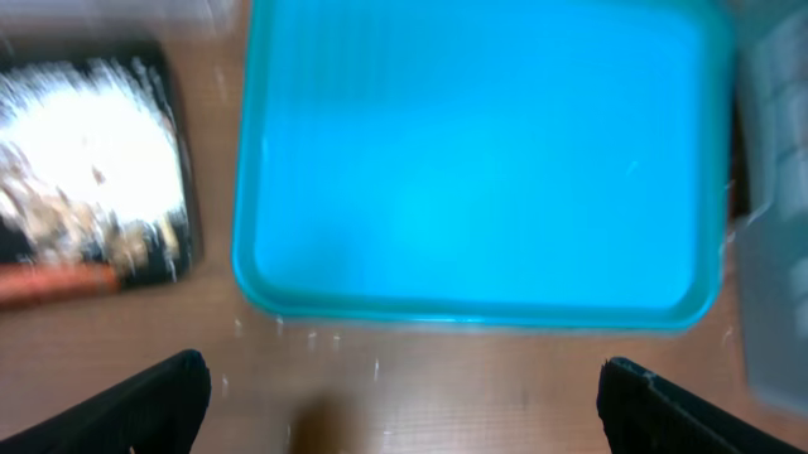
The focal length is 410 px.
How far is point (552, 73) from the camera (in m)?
0.357
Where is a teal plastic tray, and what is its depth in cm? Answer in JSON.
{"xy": [484, 153], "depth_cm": 34.7}
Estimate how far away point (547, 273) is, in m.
0.351
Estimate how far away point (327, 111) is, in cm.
33.3
